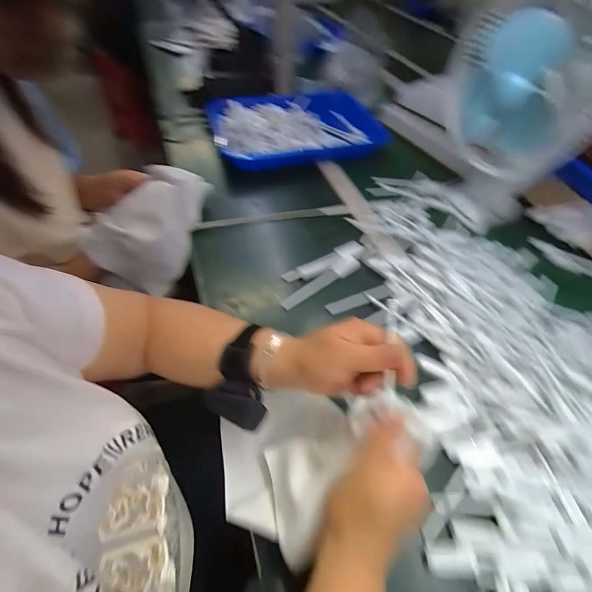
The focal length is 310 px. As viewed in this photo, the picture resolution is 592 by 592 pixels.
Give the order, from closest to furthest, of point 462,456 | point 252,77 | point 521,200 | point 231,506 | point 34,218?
point 231,506 → point 462,456 → point 34,218 → point 521,200 → point 252,77

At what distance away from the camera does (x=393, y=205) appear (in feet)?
1.931

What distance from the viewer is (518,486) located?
0.998 feet

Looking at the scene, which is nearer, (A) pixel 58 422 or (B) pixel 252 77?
(A) pixel 58 422

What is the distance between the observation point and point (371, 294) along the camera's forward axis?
46.1cm

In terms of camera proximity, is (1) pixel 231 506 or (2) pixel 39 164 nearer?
(1) pixel 231 506

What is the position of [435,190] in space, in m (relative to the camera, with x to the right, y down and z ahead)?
(0.280, -0.211, 0.623)

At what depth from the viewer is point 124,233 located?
0.456 m

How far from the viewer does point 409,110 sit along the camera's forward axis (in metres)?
0.780

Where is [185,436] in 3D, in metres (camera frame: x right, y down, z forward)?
(-0.173, 0.221, 0.488)

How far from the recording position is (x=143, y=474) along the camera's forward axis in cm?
27.1

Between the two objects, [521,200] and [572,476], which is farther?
[521,200]

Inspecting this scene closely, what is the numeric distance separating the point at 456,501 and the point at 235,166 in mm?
644

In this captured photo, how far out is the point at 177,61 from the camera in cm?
115.0

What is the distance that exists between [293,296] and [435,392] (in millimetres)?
221

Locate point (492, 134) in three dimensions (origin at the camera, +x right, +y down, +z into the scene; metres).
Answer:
(0.304, -0.250, 0.481)

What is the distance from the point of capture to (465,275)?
448 mm

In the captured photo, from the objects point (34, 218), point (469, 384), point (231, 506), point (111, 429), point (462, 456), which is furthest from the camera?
point (34, 218)

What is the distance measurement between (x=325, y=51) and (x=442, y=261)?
2.459 ft

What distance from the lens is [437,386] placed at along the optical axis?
373 mm

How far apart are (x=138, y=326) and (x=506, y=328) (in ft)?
1.494

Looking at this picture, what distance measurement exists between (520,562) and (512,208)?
544 millimetres

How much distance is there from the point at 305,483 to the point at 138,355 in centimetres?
24.1
